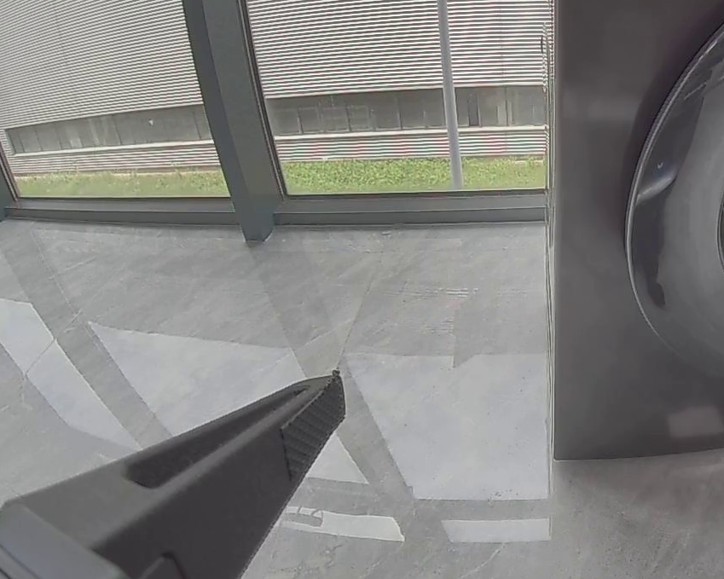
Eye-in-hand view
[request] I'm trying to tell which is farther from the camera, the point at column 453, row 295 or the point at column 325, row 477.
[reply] point at column 453, row 295
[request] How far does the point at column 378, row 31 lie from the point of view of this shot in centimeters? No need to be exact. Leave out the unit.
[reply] 98
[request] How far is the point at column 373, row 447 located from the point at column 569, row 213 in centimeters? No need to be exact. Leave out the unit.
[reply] 54
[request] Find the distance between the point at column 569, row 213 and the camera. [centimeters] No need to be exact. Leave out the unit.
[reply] 34
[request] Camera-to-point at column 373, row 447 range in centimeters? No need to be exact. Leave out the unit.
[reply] 75
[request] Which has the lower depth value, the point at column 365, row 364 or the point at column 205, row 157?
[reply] point at column 365, row 364
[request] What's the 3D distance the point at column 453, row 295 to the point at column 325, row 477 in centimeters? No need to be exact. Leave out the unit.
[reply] 45
